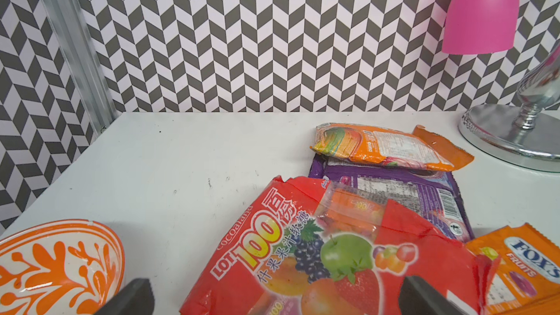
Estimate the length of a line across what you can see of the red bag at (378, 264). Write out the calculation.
Actual size ≈ 19.4 cm
Edges: (208, 264), (491, 264)
Apparent size = 491 − 208 = 283 px
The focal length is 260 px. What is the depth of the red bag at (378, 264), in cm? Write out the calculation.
Distance = focal length × actual size ÷ apparent size = 260 × 19.4 ÷ 283 = 17.8 cm
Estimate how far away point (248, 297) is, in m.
0.16
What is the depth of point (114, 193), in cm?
30.5
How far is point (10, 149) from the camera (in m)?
0.33
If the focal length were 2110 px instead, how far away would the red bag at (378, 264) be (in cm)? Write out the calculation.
Distance = focal length × actual size ÷ apparent size = 2110 × 19.4 ÷ 283 = 144.6 cm
